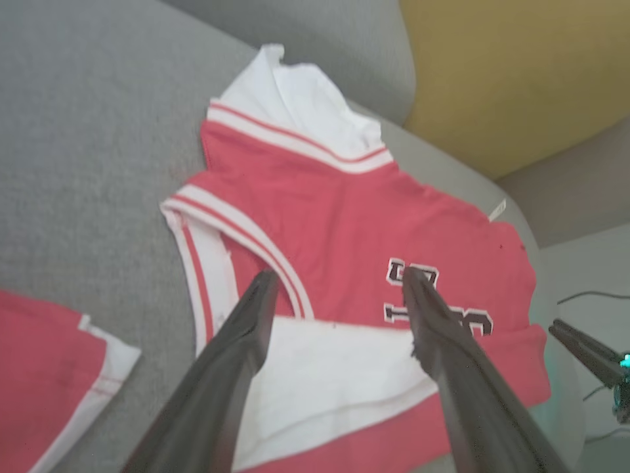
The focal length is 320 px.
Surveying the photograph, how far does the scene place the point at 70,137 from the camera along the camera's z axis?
14.9cm

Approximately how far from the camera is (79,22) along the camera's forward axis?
17.7 cm

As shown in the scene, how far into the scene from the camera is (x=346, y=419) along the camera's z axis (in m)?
0.16

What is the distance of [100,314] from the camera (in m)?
0.13

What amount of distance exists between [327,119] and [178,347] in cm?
20.7

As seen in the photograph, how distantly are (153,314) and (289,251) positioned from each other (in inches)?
3.07

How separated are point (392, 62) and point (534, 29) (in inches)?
8.63

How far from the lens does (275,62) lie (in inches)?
10.59

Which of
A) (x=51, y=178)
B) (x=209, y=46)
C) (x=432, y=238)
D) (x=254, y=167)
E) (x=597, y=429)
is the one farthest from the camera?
(x=597, y=429)

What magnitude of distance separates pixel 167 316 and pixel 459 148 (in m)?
0.61

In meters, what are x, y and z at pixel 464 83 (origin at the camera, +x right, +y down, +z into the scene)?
(0.260, -0.266, 0.547)

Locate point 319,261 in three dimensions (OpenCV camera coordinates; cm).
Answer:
(0.3, 1.6, 20.0)

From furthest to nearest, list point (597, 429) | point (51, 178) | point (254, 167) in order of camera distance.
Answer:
1. point (597, 429)
2. point (254, 167)
3. point (51, 178)

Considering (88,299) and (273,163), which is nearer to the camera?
(88,299)

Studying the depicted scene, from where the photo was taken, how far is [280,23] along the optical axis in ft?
1.24

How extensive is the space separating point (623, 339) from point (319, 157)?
3.247 feet

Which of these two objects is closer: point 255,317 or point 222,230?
point 255,317

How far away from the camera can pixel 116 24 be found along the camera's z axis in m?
0.19

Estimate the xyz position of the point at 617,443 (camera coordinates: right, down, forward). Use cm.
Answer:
(67.8, 46.4, 61.9)

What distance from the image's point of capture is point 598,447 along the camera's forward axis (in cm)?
62.9

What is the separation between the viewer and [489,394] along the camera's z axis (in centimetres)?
5.7

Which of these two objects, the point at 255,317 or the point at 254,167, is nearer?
the point at 255,317
